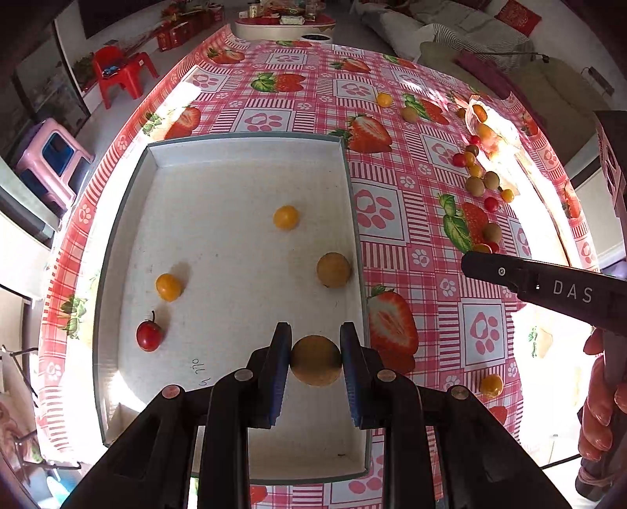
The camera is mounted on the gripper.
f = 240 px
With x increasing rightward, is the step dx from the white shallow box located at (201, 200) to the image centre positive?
yes
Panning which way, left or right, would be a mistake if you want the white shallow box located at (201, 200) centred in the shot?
right
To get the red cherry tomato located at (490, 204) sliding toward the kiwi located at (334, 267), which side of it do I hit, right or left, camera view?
right
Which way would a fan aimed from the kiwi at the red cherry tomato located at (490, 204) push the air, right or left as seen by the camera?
right
